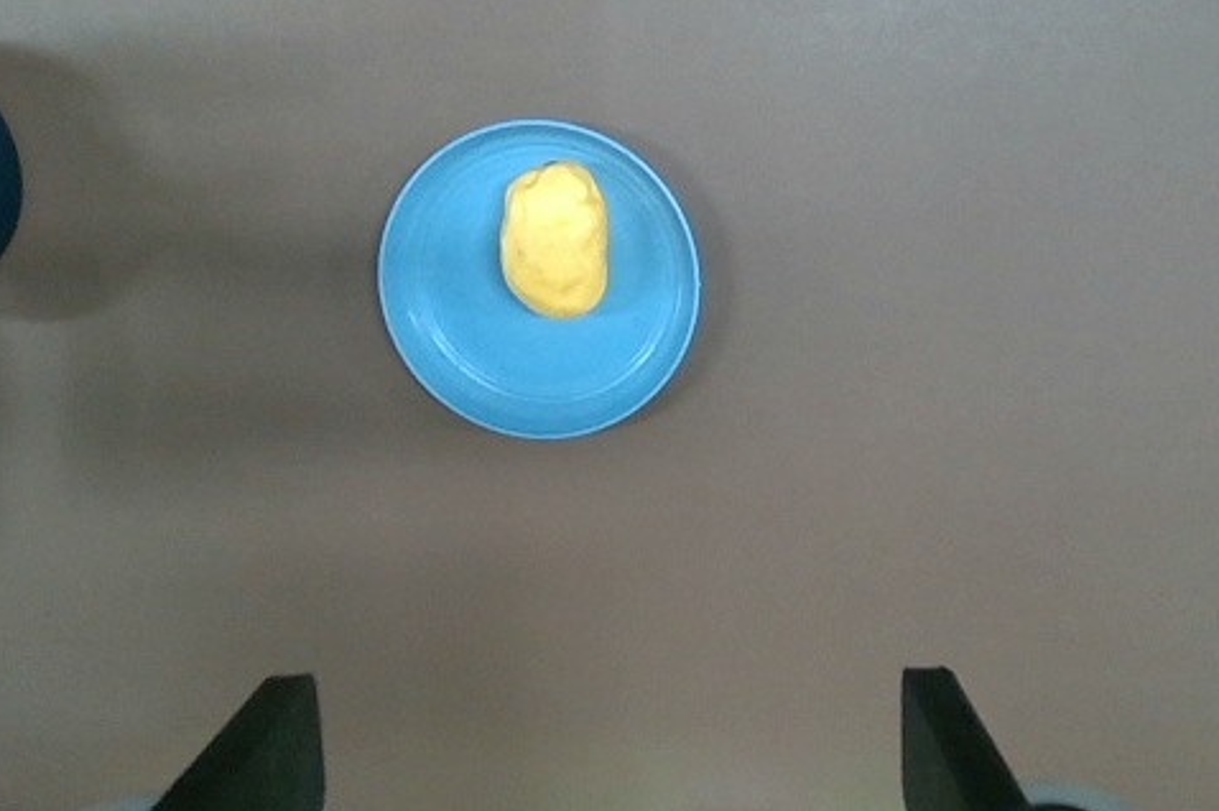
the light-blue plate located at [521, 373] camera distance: 63.1 cm
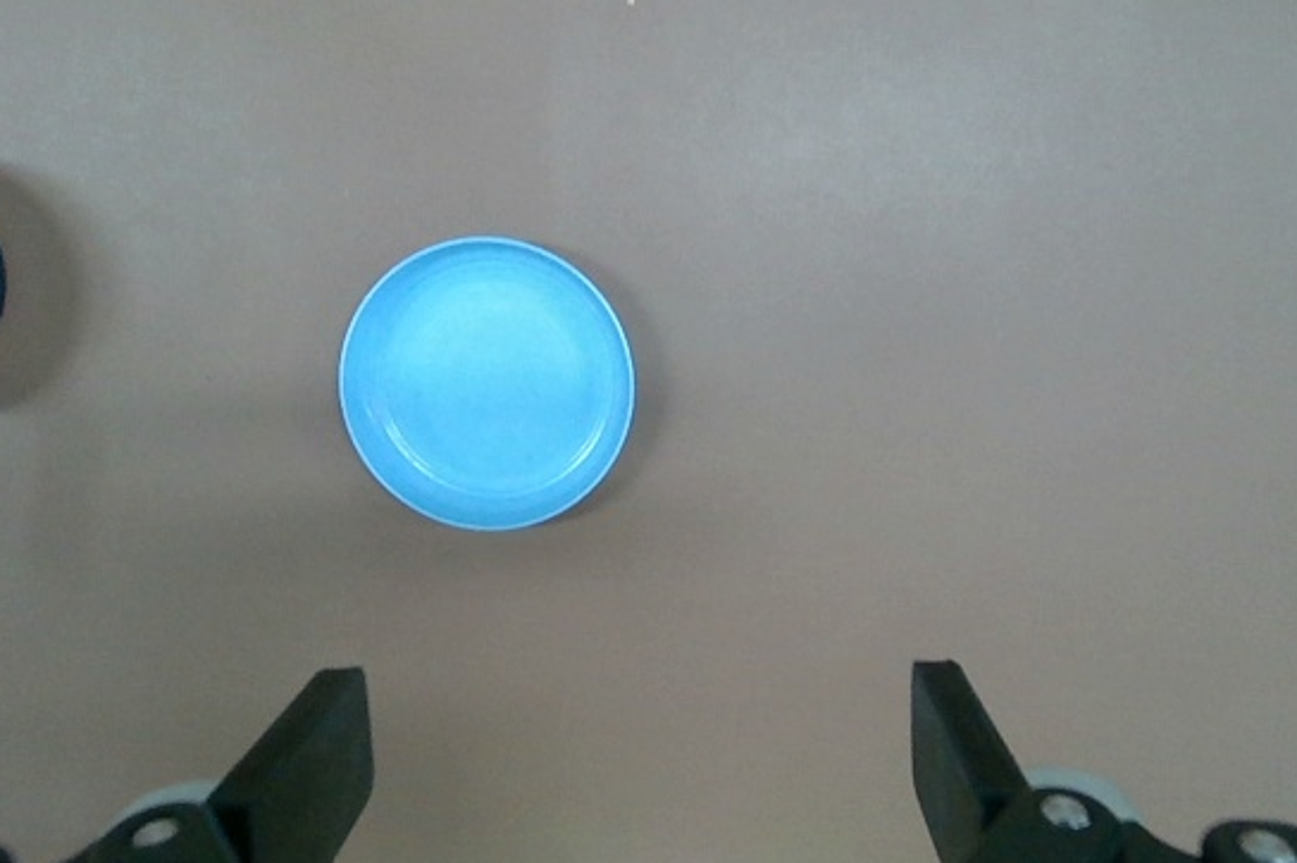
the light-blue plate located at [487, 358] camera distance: 62.5 cm
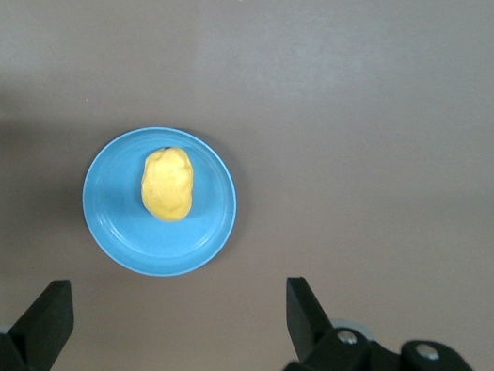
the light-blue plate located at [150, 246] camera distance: 48.8 cm
